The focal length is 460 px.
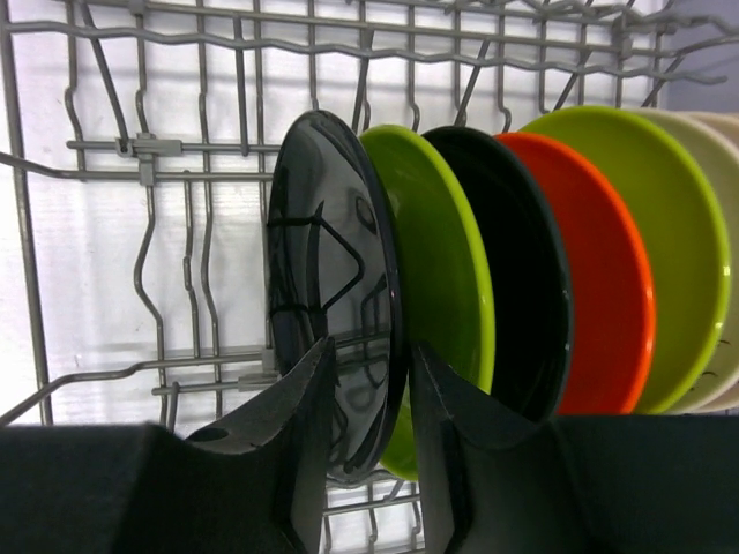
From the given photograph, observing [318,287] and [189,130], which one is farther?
[189,130]

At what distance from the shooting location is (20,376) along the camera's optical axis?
23.2cm

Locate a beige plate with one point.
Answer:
(738, 256)

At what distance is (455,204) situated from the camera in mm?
143

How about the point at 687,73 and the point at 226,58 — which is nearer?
the point at 226,58

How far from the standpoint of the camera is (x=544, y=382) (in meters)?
0.150

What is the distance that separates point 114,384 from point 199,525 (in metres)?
0.240

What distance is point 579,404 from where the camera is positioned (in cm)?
17.6

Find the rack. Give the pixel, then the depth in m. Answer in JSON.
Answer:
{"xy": [217, 148], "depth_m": 0.239}

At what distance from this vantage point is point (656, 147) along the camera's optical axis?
16.8cm

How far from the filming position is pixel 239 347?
25.7cm

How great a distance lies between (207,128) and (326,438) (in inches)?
7.61

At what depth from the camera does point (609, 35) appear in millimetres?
290

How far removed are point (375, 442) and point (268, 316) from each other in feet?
0.416

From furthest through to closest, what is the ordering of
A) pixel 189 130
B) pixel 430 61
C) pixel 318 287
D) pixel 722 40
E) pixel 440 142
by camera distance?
pixel 722 40
pixel 430 61
pixel 189 130
pixel 318 287
pixel 440 142

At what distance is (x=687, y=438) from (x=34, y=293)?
276 mm

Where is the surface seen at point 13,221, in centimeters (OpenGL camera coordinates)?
(-18.0, 2.9, -22.4)

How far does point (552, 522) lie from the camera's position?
37 mm

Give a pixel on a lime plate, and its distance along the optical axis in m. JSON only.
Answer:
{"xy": [445, 290], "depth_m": 0.156}

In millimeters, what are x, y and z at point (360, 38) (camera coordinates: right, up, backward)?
(-8, 136, -255)
